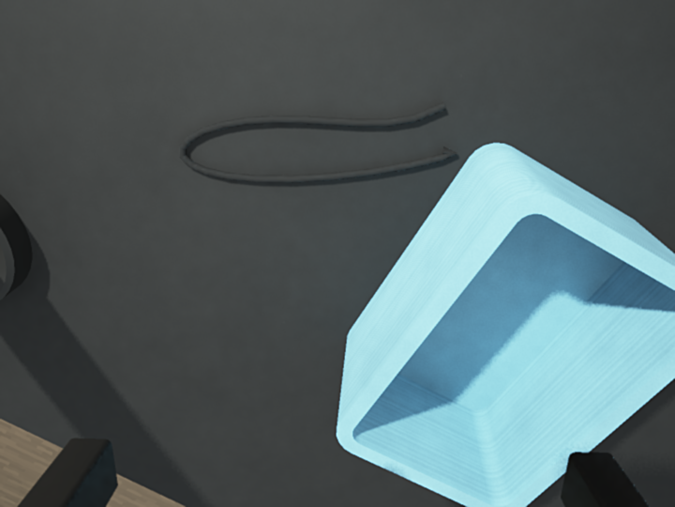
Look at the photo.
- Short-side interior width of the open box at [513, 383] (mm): 97
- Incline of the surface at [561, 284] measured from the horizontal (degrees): 0
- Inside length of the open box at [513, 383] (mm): 147
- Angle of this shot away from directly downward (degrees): 27
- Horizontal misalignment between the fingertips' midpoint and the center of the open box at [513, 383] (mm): 99
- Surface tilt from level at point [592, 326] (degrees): 90
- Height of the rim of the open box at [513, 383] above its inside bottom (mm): 71
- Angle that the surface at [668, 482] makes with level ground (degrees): 0
